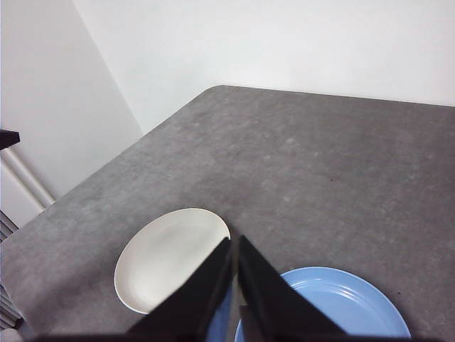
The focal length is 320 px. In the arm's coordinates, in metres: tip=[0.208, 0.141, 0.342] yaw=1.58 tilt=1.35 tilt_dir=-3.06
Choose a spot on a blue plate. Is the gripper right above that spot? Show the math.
Blue plate: at (334, 307)
Where the gripper would land: below the picture
Gap right in the picture ≈ 0.040 m
Gap up in the picture ≈ 0.154 m
Picture right, in the arm's axes = (cos(yaw), sin(yaw)) = (cos(1.58), sin(1.58)) = (-0.009, 1.000)
Picture up, in the arm's axes = (-sin(yaw), cos(yaw)) = (-1.000, -0.009)
Move = gap right × picture right + gap up × picture up = 0.040 × (-0.009, 1.000) + 0.154 × (-1.000, -0.009) = (-0.154, 0.039) m
Goal = tip + move = (0.208, 0.141) + (-0.154, 0.039) = (0.054, 0.180) m
Distance to move = √((-0.154)² + 0.039²) = 0.159 m
Lined up (within 0.02 m)? 0.159 ≥ 0.02, so no
